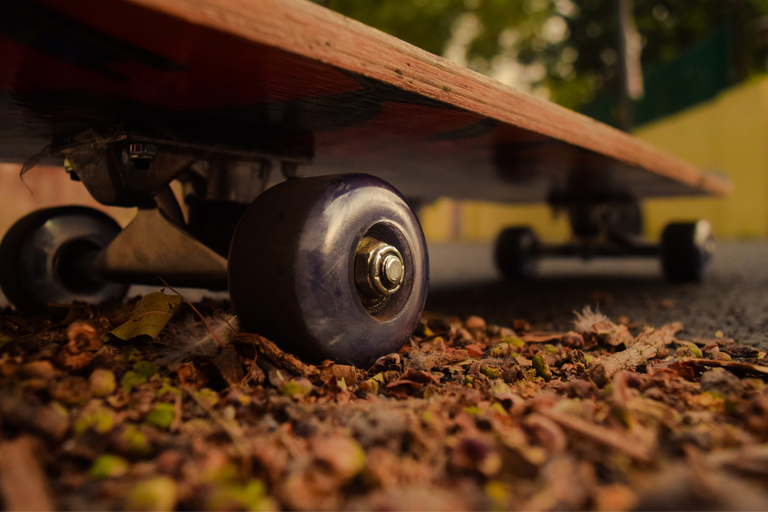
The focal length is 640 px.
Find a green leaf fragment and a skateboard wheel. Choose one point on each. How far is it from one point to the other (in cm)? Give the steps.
Green leaf fragment: pixel (149, 316), depth ≈ 20.1 cm
Skateboard wheel: pixel (330, 268), depth ≈ 17.8 cm
Offset in the image plane ≈ 6.1 cm
Depth offset = 20.1 - 17.8 = 2.3 cm
Distance = sqrt(offset in the image plane^2 + depth offset^2) = sqrt(6.1^2 + 2.3^2) = 6.5 cm
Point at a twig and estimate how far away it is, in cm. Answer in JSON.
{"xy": [598, 434], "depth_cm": 13.6}
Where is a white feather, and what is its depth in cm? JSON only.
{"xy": [197, 338], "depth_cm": 18.6}
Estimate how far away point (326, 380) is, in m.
0.18
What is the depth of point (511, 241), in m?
0.54
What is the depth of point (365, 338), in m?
0.19
